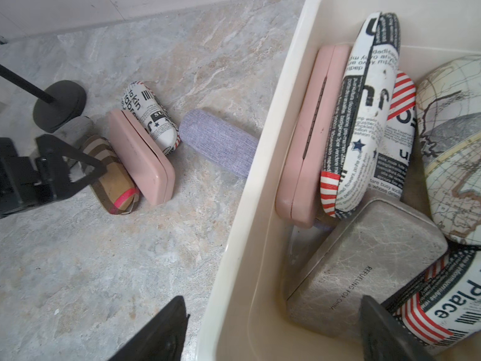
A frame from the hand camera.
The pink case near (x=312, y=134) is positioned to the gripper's right.
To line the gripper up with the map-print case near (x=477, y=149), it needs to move 16.0 cm right.
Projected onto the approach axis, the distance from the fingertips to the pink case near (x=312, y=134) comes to 11.3 cm.
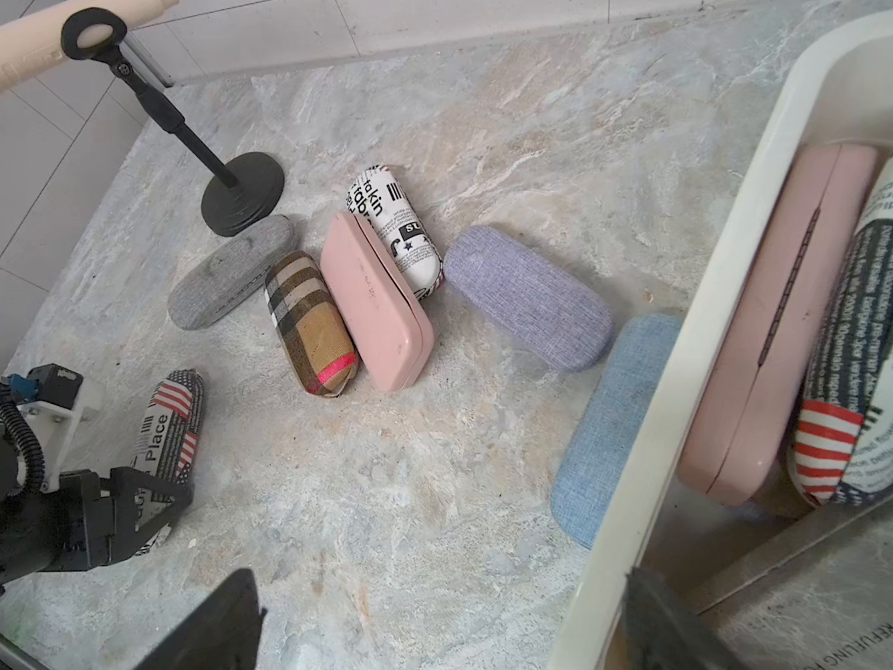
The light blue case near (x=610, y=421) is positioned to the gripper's right.
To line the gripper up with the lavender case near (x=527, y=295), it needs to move 7.2 cm right.
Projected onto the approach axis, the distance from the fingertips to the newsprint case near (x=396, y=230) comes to 36.1 cm.
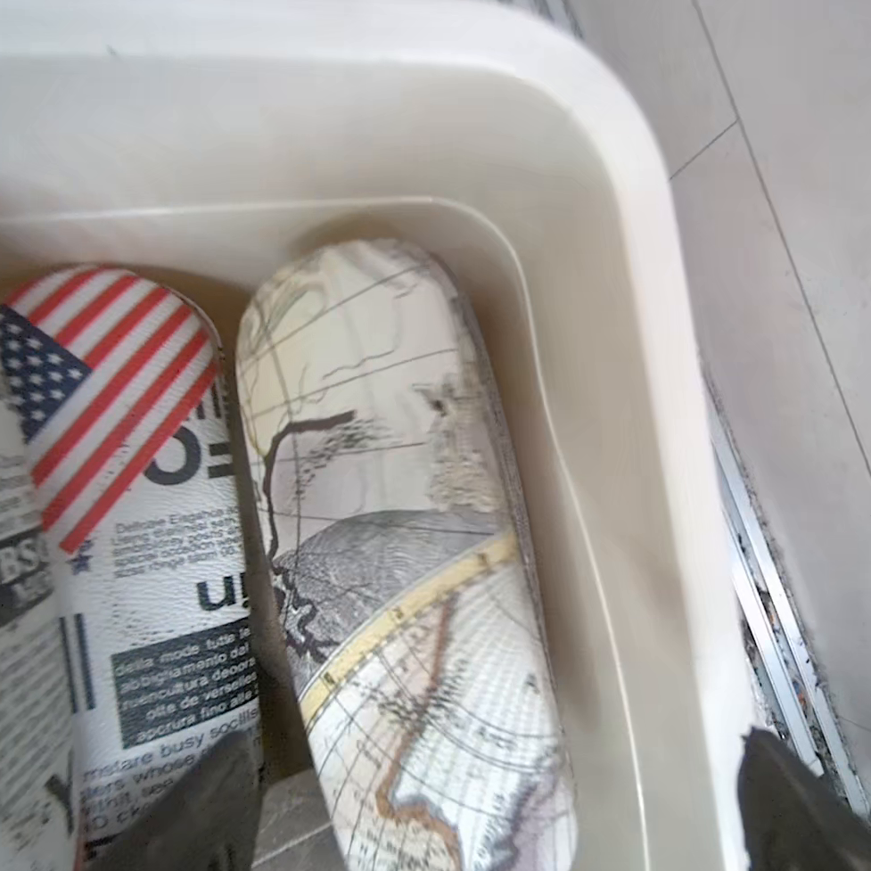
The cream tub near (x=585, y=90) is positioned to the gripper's right.
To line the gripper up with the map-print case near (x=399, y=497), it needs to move 2.2 cm left.
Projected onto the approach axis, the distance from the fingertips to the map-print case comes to 5.8 cm.
